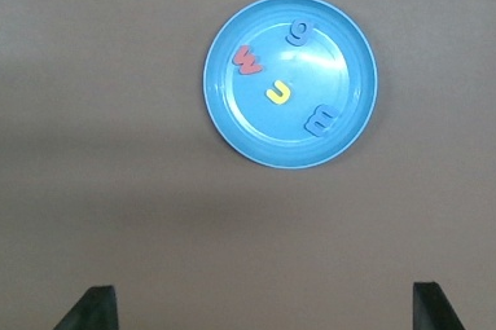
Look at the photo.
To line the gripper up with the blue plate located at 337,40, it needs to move 6 cm right.
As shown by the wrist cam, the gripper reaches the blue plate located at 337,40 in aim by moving up.
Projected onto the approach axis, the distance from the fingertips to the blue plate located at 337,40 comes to 43 cm.
